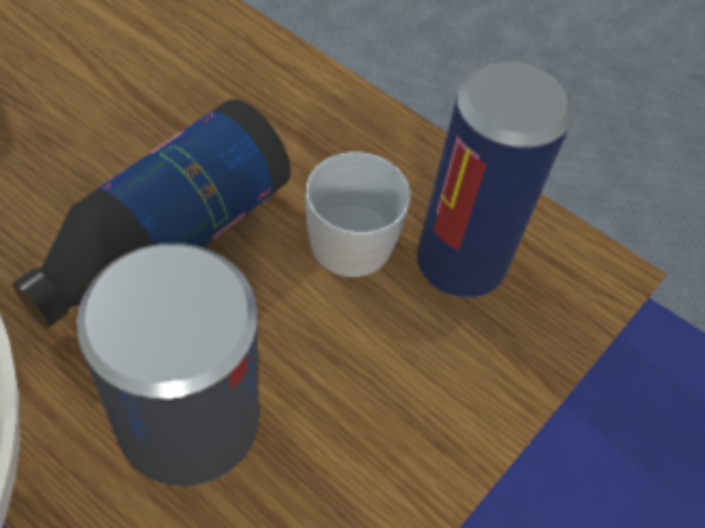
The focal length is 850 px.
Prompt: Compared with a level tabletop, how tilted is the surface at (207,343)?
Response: ~0 degrees

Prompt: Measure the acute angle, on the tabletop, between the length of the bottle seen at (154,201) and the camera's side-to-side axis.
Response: ~47 degrees

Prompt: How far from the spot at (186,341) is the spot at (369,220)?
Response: ~19.7 cm

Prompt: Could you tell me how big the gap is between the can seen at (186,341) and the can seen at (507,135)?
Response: ~12.0 cm

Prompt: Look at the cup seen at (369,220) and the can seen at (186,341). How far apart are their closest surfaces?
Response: ~8.0 cm

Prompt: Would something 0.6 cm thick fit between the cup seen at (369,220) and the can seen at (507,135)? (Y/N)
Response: Y

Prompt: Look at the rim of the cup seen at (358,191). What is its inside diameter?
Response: ~5.5 cm

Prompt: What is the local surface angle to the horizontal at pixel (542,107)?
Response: ~0 degrees

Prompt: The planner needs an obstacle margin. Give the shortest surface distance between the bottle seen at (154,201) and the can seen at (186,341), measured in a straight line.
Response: ~3.2 cm

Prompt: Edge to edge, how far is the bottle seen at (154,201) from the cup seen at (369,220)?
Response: ~1.8 cm

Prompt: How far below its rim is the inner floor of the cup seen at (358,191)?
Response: ~4.1 cm

